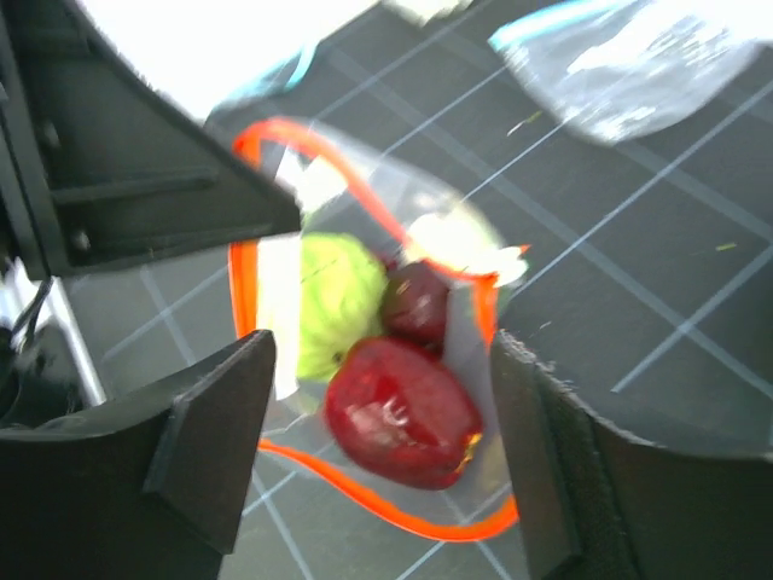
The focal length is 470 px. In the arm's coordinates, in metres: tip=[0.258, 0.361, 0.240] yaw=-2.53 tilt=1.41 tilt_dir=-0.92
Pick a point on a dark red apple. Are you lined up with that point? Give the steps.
Dark red apple: pixel (401, 416)
Going straight down, the gripper lands at: (421, 422)
Gap right in the image ~ -0.009 m
Gap up in the image ~ 0.003 m
Image right, in the arm's axes = (cos(yaw), sin(yaw)) = (cos(-2.53), sin(-2.53)) = (-0.819, -0.574)
Image up, in the arm's axes = (-sin(yaw), cos(yaw)) = (0.574, -0.819)
Move = gap right * image right + gap up * image up = -0.009 * (-0.819, -0.574) + 0.003 * (0.574, -0.819) = (0.009, 0.003) m
Target = tip + move = (0.258, 0.361) + (0.009, 0.003) = (0.267, 0.364) m
Length of the move = sqrt(0.009**2 + 0.003**2) = 0.009 m
Lined up (within 0.02 m)? 0.009 < 0.02, so yes
